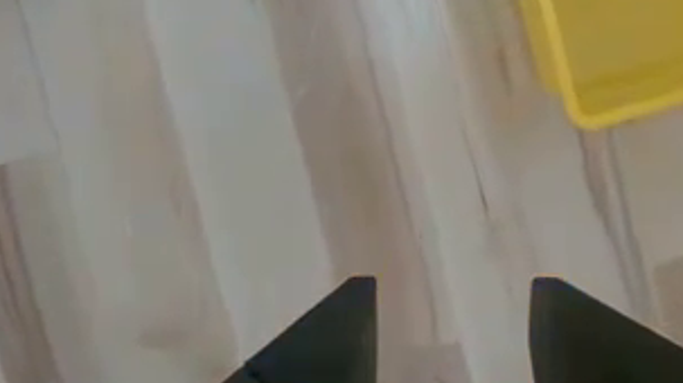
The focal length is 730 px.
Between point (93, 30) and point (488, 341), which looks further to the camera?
point (488, 341)

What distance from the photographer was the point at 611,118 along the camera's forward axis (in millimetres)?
239

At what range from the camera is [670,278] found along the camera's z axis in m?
0.307

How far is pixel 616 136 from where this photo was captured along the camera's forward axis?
0.985 feet

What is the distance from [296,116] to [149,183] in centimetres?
6.2

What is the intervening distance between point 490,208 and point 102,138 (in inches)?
6.11

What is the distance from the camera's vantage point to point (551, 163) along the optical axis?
11.77 inches

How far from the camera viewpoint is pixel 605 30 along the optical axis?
0.295m

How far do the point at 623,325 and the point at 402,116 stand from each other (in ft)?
0.696

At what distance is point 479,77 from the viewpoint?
29.3 centimetres

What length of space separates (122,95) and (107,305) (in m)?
0.081

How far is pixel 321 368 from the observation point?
0.245 ft

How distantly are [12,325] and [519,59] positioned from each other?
8.86 inches

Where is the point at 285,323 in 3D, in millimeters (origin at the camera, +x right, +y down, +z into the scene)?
(-22, 53, 296)

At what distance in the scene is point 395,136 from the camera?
0.961ft

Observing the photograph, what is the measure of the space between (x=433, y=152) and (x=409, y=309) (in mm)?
65

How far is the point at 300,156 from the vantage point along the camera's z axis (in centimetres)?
29.1

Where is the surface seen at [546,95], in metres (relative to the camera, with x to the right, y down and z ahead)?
(0.085, -0.040, 0.296)

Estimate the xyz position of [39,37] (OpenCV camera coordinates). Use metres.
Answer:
(-0.113, -0.058, 0.279)
